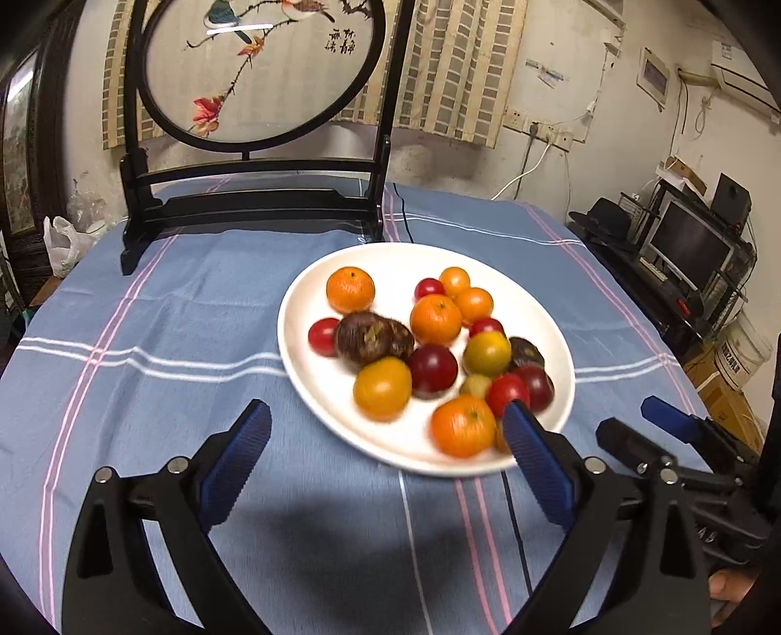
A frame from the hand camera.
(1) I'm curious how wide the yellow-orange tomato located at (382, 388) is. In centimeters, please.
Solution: 3.7 centimeters
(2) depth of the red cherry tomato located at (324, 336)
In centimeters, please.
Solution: 22.3 centimeters
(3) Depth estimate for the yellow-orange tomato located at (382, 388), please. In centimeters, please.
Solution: 18.2 centimeters
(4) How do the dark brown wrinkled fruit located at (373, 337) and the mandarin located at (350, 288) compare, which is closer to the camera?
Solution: The dark brown wrinkled fruit
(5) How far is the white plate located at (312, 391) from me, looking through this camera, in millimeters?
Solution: 184 millimeters
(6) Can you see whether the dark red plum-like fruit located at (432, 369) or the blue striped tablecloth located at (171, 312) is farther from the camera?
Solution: The blue striped tablecloth
